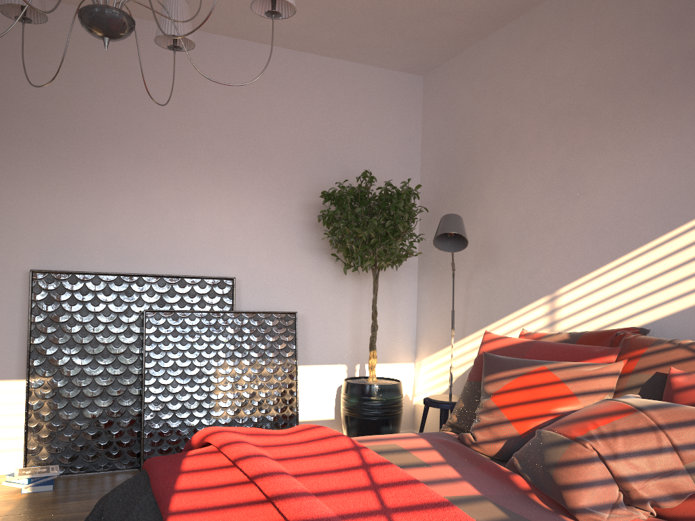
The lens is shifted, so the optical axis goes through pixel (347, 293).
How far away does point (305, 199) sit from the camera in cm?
441

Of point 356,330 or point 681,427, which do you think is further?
point 356,330

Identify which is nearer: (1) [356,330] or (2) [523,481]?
(2) [523,481]

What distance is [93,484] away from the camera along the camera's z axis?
3483mm

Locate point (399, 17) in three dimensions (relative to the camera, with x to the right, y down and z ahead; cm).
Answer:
(33, -175, 381)

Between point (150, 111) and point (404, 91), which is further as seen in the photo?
point (404, 91)

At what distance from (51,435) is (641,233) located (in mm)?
3473

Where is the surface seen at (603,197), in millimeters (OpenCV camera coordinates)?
(1327, -498, 3121)

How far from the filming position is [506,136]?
384 cm

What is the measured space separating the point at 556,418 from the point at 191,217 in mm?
2748

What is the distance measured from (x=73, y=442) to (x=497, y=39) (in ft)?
12.2

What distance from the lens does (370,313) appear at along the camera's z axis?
4.64 meters

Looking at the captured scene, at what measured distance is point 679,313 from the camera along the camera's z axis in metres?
2.70

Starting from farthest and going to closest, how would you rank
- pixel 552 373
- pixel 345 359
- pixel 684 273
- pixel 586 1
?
pixel 345 359 → pixel 586 1 → pixel 684 273 → pixel 552 373

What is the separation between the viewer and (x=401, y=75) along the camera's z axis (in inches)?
186

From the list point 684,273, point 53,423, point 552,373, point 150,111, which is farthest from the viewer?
point 150,111

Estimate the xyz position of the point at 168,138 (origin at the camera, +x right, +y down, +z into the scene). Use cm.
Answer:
(-119, -104, 401)

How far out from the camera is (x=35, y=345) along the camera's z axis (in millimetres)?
3605

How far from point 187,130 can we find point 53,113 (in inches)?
32.2

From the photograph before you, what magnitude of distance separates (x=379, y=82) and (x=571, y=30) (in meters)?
1.65

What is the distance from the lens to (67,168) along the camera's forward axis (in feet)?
12.4

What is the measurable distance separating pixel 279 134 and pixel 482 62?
1496 millimetres

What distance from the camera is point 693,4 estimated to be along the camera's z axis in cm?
268
